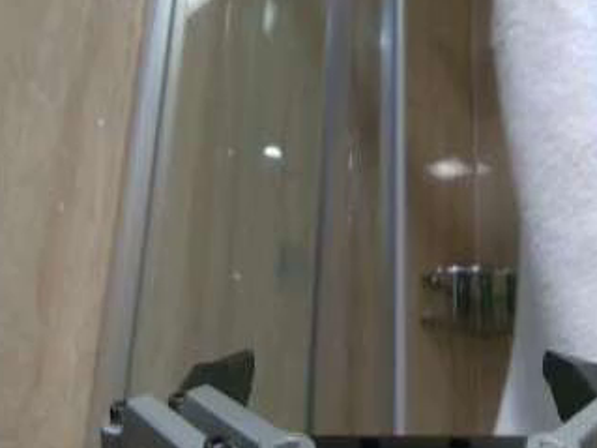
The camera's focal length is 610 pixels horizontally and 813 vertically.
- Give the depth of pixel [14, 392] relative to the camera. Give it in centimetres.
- About 77.6 centimetres.
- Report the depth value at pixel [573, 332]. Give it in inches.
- About 15.3 inches from the camera.
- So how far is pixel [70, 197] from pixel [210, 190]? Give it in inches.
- Around 7.4 inches, point to point.
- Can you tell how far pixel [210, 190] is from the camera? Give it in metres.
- 0.827 metres, roughly.
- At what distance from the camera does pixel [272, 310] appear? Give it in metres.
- The depth is 0.639 metres.
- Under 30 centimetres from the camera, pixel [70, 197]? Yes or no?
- no
